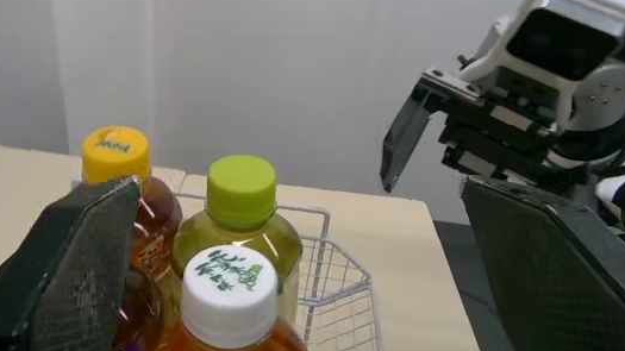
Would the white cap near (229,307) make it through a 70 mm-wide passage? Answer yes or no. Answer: Yes.
